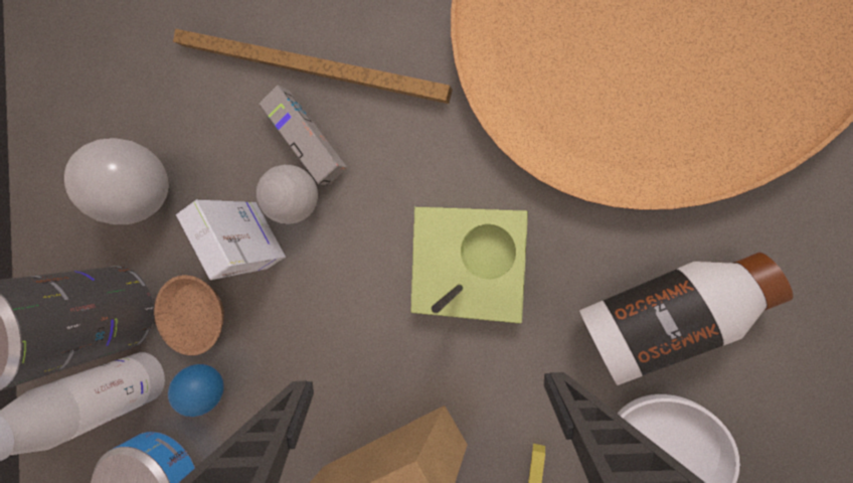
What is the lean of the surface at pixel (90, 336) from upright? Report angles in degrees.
0

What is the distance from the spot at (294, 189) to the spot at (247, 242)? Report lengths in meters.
0.053

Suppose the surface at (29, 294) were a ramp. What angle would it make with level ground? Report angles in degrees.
90

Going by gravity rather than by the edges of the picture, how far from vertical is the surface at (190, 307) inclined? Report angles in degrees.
90

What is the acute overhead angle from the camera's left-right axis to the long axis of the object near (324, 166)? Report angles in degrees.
52

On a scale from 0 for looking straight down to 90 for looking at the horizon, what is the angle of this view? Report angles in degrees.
15

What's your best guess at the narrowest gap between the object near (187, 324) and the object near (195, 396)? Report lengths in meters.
0.008

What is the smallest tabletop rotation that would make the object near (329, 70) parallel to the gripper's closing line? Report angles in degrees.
17

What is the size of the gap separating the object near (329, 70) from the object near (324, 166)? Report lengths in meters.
0.015

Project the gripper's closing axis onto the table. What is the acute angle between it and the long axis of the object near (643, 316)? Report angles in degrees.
25

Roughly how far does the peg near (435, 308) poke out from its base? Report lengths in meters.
0.069

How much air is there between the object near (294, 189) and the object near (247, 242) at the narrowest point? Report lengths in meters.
0.017

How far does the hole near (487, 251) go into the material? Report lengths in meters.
0.012

